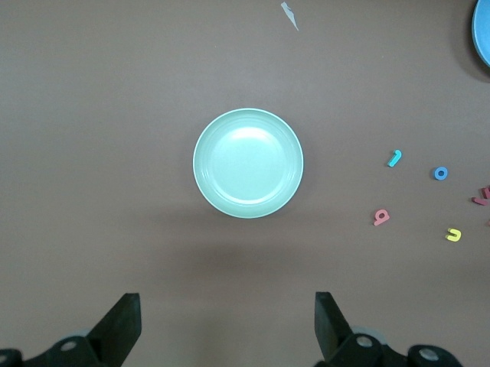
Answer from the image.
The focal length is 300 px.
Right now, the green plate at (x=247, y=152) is 405mm from the gripper tips.
